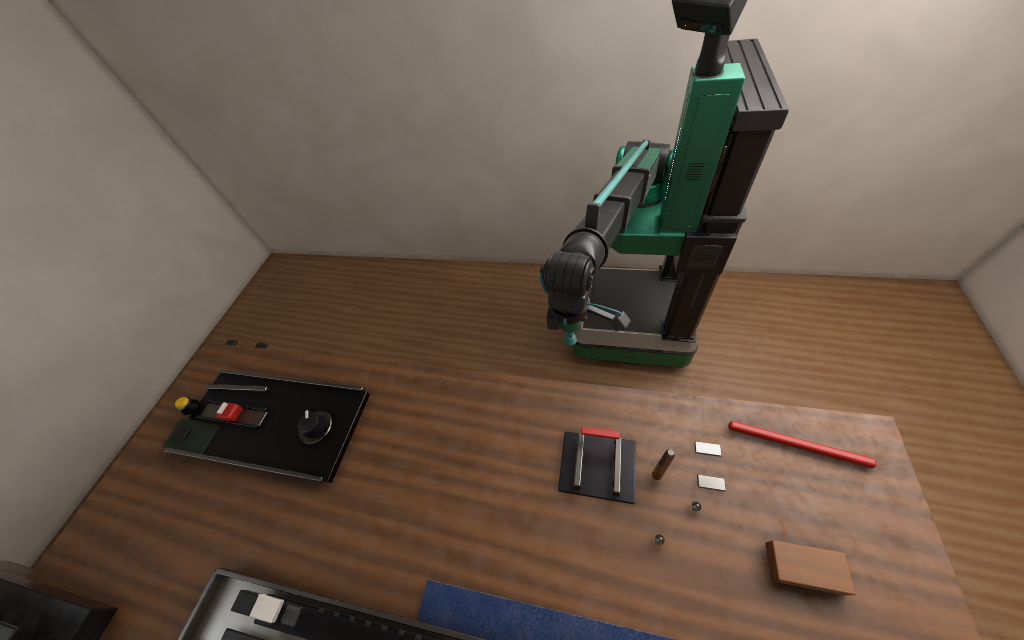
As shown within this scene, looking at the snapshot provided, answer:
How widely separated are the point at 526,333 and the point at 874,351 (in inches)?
65.10

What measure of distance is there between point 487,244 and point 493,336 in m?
0.609

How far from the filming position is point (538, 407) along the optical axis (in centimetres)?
106.5

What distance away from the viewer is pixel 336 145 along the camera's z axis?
6.539ft

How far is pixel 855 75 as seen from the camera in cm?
135.0

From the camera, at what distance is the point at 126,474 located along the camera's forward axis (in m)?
1.119

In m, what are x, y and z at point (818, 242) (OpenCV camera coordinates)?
(1.542, -0.390, 1.921)

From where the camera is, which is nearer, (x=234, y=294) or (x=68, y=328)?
(x=68, y=328)

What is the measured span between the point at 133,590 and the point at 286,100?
1.949 m

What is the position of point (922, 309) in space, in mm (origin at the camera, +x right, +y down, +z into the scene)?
(2021, -52, 1881)

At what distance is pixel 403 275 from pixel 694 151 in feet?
6.379

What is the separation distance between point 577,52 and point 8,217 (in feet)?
7.990

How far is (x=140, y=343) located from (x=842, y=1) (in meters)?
3.402

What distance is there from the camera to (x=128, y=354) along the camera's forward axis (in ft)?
6.713

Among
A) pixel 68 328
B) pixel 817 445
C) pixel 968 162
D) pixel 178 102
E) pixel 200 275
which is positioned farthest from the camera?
pixel 200 275

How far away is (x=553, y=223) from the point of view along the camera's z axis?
7.024 ft

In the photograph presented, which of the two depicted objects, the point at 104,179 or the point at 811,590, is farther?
the point at 104,179

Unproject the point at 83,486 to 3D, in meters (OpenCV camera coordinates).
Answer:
(-2.135, 0.829, 1.903)

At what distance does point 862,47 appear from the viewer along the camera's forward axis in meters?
1.285

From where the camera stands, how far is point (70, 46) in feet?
5.724

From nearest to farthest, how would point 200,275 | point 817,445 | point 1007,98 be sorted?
point 817,445, point 1007,98, point 200,275

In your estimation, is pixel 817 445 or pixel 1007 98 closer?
pixel 817 445

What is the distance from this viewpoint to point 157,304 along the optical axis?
2163 millimetres
